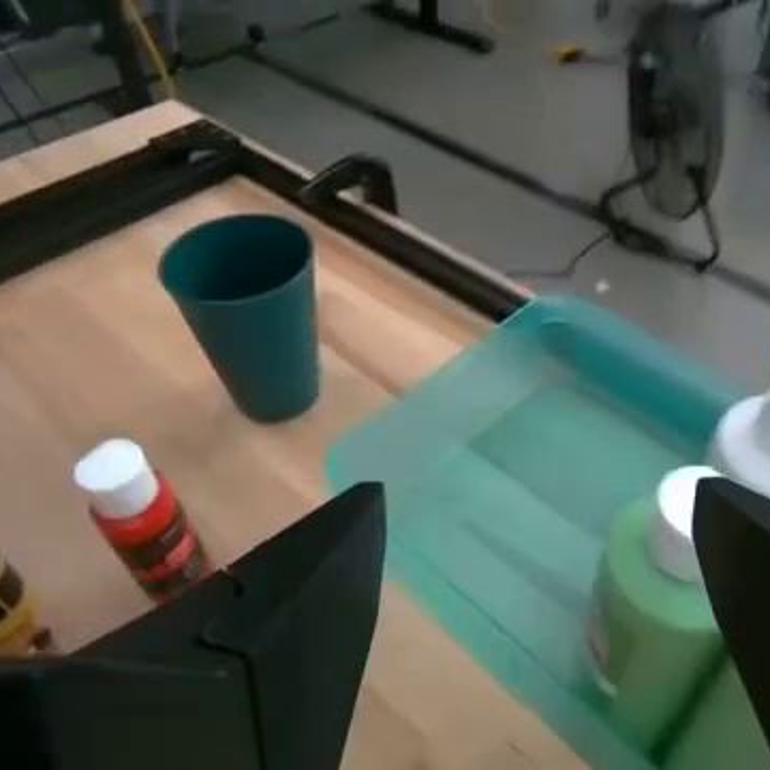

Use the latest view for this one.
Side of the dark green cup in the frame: left.
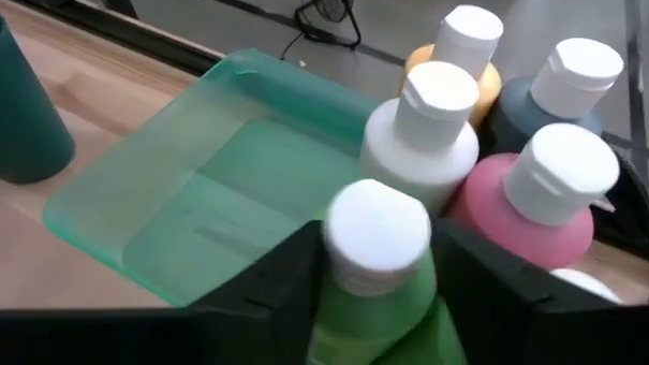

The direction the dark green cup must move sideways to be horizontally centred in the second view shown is right.
